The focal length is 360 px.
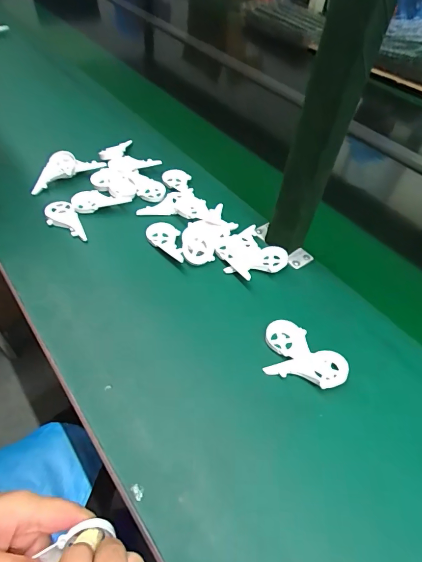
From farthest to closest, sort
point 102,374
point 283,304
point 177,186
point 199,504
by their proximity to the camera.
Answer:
point 177,186 > point 283,304 > point 102,374 > point 199,504

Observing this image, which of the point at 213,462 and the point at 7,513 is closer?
the point at 7,513

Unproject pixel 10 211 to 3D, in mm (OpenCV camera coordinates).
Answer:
(-321, -111, 568)

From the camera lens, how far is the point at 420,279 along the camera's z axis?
1.780ft

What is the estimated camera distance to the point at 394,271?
1.834ft

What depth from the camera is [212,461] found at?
36.5 centimetres

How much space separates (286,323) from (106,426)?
0.245 m

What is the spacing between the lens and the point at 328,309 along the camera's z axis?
1.570 ft

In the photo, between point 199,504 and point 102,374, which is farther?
point 102,374

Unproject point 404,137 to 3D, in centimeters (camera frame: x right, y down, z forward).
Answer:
(74.4, -55.5, 137.1)

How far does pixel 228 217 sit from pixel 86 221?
0.745 feet

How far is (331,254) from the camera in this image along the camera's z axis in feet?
1.959

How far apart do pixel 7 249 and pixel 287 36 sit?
1243 mm

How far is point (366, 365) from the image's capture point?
1.413ft

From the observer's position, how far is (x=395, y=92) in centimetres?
103.1

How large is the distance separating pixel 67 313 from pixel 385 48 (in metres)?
1.184

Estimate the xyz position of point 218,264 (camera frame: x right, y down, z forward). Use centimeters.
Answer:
(1.1, -2.5, 52.5)

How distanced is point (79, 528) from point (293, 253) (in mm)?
429

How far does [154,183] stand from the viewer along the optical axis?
61.9 cm

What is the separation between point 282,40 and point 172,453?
4.680ft

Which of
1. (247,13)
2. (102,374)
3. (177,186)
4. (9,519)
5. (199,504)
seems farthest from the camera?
(247,13)

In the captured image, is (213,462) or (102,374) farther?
(102,374)

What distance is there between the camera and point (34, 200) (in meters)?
0.582
